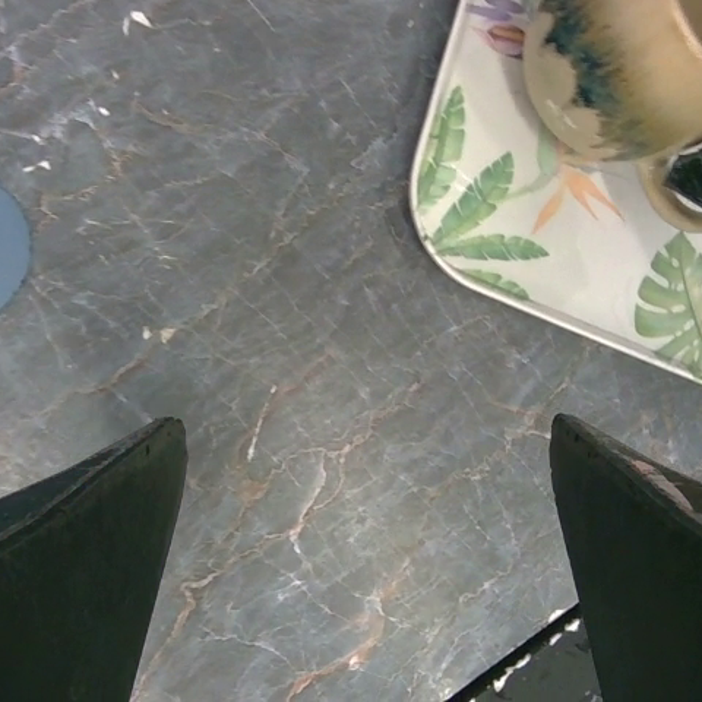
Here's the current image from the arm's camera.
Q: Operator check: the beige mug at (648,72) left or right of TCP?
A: Looks like right.
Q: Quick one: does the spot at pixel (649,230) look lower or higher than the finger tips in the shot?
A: The spot at pixel (649,230) is higher in the shot.
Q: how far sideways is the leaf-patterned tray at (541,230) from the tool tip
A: 8.8 cm to the right.
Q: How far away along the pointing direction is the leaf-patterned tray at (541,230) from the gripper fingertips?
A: 16.8 cm from the fingertips.
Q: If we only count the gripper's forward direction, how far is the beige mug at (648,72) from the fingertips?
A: 15.5 cm ahead.
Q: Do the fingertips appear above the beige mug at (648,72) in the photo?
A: No.
